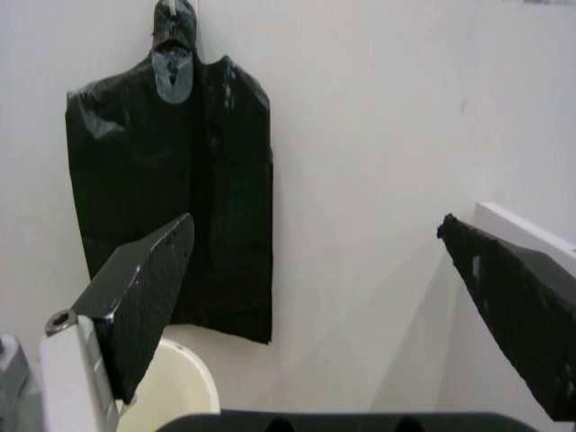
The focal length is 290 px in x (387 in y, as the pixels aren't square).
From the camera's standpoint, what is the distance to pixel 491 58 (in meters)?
0.44

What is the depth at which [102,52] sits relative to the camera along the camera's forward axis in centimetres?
45.0

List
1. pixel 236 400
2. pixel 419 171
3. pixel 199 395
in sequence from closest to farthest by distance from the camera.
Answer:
pixel 199 395, pixel 419 171, pixel 236 400

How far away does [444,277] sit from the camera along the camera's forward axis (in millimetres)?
522

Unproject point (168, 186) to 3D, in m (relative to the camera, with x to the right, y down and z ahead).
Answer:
(-0.181, -0.035, 0.458)

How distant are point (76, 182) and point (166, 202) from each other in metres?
0.12

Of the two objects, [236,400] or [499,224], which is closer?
[499,224]

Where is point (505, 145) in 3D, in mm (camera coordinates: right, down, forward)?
(356, -86, 466)

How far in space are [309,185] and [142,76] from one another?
0.906 ft

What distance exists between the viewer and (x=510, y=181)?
0.48 m

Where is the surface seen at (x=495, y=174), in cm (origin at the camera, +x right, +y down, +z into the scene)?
(34.7, -5.2, 47.7)

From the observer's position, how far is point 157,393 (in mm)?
415

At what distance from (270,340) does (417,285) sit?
27.4 cm

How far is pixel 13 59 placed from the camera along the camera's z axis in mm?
455

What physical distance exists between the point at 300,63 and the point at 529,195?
1.362 ft

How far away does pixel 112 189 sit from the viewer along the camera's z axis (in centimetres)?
44.0

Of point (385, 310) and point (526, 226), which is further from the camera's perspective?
point (385, 310)

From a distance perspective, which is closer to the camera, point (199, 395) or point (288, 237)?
point (199, 395)

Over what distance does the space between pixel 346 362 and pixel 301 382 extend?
0.316 feet

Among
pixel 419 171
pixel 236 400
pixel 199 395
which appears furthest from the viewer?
pixel 236 400

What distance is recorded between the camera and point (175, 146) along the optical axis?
442 mm

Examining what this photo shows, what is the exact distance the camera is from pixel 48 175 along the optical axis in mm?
496

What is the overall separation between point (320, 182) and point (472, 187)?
0.25 meters
